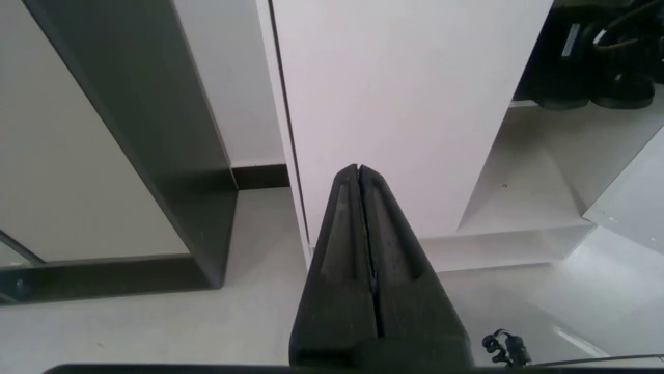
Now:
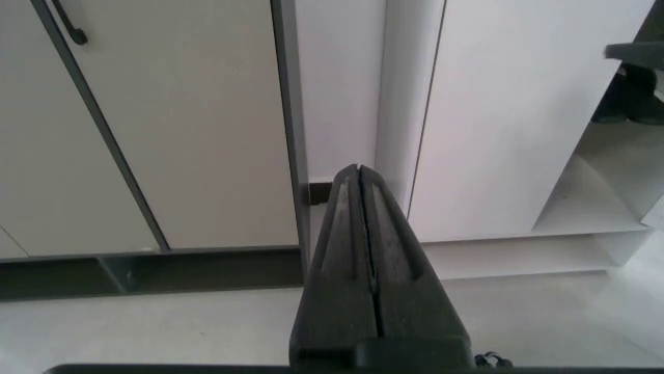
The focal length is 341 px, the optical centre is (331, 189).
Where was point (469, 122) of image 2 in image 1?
[347, 119]
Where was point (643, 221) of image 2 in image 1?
[585, 216]
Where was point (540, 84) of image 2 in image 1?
[429, 71]
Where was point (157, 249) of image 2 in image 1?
[27, 264]
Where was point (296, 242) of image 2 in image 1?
[185, 250]
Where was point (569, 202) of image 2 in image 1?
[508, 192]
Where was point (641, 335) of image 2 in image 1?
[575, 335]
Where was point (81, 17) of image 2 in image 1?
out of view
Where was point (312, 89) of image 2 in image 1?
[208, 66]
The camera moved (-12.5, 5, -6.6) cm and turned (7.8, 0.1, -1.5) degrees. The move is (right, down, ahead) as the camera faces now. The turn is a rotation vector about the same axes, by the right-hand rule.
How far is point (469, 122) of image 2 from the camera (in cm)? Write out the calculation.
In image 1: (347, 119)
Lens distortion: small
Corrected for the turn = (347, 119) rotated by (-7.8, -0.1, 1.5) degrees = (347, 167)
Disparity in x = 347 − 469 = -122 px
Pixels from centre = 347 − 331 = 16 px
Depth = (focal length × move right − pixels from centre × move ahead) / disparity = (341 × (-12.5) − 16 × (-6.6)) / (-122) = (-4262.5 − (-105.6)) / (-122) = -4156.9 / (-122) = 34.1 cm
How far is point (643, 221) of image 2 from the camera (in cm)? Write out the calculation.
In image 1: (585, 216)
Lens distortion: small
Corrected for the turn = (585, 216) rotated by (-7.8, -0.1, 1.5) degrees = (588, 270)
Disparity in x = 588 − 643 = -55 px
Pixels from centre = 588 − 331 = 257 px
Depth = (focal length × move right − pixels from centre × move ahead) / disparity = (341 × (-12.5) − 257 × (-6.6)) / (-55) = (-4262.5 − (-1696.2)) / (-55) = -2566.3 / (-55) = 46.7 cm
